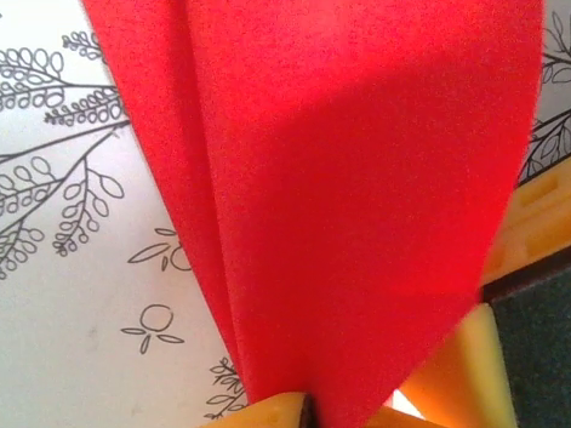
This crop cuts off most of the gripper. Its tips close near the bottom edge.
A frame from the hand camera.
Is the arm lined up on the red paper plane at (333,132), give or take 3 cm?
nope
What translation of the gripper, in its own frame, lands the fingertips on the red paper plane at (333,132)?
right: 0.2 cm / up: 5.3 cm / forward: 1.3 cm
